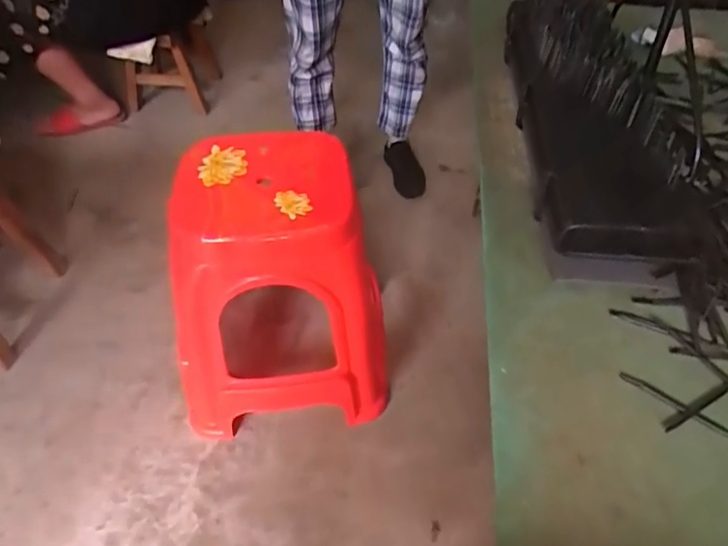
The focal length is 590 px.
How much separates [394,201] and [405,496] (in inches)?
31.01

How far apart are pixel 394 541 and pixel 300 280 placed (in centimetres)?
49.3

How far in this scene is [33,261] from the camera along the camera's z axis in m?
1.48

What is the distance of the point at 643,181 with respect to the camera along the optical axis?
0.64m

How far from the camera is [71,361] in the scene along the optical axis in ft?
4.45

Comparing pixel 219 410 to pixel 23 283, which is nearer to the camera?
pixel 219 410

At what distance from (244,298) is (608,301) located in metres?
0.85

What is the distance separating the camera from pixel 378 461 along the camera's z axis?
1.14 meters

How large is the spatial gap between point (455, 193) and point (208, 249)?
34.34 inches

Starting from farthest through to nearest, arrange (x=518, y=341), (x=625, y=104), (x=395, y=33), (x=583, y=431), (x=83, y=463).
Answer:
(x=395, y=33) > (x=83, y=463) > (x=625, y=104) > (x=518, y=341) > (x=583, y=431)

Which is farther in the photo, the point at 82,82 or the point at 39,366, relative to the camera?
the point at 82,82

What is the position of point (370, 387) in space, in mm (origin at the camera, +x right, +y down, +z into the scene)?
(14, 217, 1134)

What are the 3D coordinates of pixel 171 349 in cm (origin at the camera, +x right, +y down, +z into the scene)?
(-42.4, 16.8, 133.1)

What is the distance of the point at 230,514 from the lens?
1.09 m

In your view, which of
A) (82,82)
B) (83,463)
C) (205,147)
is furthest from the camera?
(82,82)

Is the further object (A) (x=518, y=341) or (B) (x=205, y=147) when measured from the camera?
(B) (x=205, y=147)

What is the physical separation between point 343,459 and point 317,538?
0.457 feet

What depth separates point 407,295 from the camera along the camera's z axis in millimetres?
1486

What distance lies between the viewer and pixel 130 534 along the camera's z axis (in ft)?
3.46

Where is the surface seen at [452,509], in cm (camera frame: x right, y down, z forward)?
(16.1, 43.0, 108.4)

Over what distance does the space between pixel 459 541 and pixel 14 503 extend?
792 mm

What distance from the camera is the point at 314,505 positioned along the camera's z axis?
109.7cm

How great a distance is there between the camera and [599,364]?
0.57 meters
